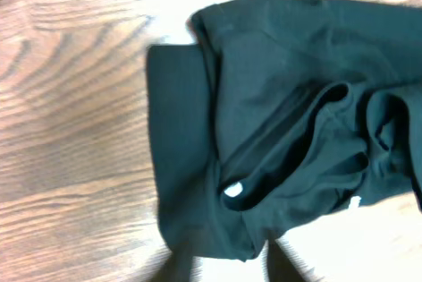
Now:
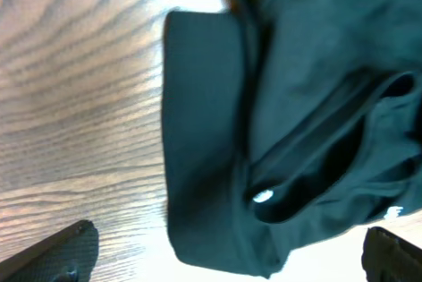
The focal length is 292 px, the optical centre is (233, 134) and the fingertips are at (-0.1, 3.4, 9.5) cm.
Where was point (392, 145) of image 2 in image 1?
[340, 143]
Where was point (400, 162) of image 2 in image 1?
[350, 157]
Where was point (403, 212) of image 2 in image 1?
[364, 203]
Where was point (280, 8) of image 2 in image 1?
[225, 41]
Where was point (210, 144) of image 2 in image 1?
[189, 150]
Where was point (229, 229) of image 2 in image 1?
[206, 219]
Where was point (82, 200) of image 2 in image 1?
[87, 201]
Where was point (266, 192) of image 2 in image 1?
[235, 187]
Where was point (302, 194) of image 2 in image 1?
[266, 187]
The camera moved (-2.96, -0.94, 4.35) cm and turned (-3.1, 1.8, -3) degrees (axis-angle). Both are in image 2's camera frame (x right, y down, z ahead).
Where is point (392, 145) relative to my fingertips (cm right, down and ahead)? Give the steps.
In image 1: (340, 143)
Lens distortion: small
Corrected for the turn = (340, 143) rotated by (3.1, -1.8, 3) degrees = (329, 132)
Parallax in x = 329 - 392 = -63 px
Pixels from centre = 329 - 233 = 96 px
Depth = (focal length * move right - pixels from centre * move ahead) / parallax = (292 * (-2.96) - 96 * 4.35) / (-63) = (-864.32 - 417.6) / (-63) = -1281.92 / (-63) = 20.3 cm
Right of the camera ~ 11.2 cm
Down from the camera ~ 0.8 cm
Offset = (right, down, depth) - fingertips = (11.2, 0.8, 20.3) - (-0.1, 3.4, 9.5) = (11.3, -2.6, 10.8) cm
Between the fingers? no
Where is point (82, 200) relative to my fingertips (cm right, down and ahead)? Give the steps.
In image 1: (87, 201)
Lens distortion: small
Corrected for the turn = (87, 201) rotated by (3.1, -1.8, 3) degrees = (74, 178)
Parallax in y = 178 - 200 = -22 px
Pixels from centre = 178 - 134 = 44 px
Depth = (focal length * move down - pixels from centre * move ahead) / parallax = (292 * (-0.94) - 44 * 4.35) / (-22) = (-274.48 - 191.4) / (-22) = -465.88 / (-22) = 21.2 cm
Right of the camera = (x - centre x) * depth / focal length = (82 - 233) * 21.2 / 292 = -11.0 cm
Down from the camera = (y - centre y) * depth / focal length = (200 - 134) * 21.2 / 292 = 4.8 cm
Offset = (right, down, depth) - fingertips = (-11.0, 4.8, 21.2) - (-0.1, 3.4, 9.5) = (-10.9, 1.4, 11.7) cm
Between the fingers? no
